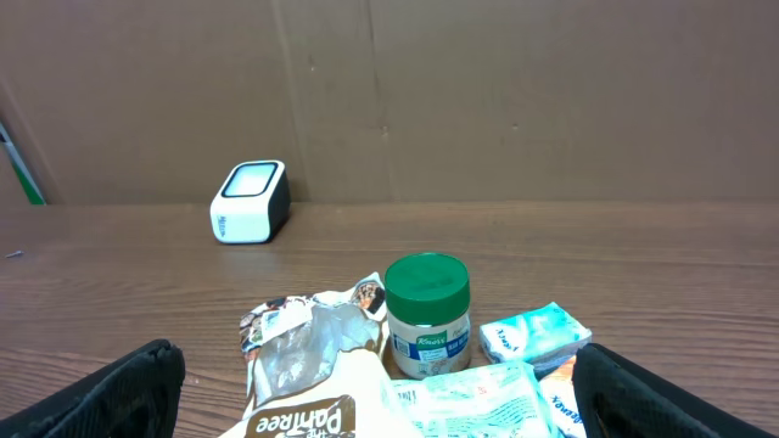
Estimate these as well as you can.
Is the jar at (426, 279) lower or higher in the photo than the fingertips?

In the photo, the jar at (426, 279) appears higher than the fingertips.

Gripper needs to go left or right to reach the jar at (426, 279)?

The jar lies to the gripper's right.

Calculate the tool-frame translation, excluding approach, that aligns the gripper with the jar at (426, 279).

It's 29 millimetres right and 95 millimetres down.

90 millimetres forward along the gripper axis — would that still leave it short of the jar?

yes

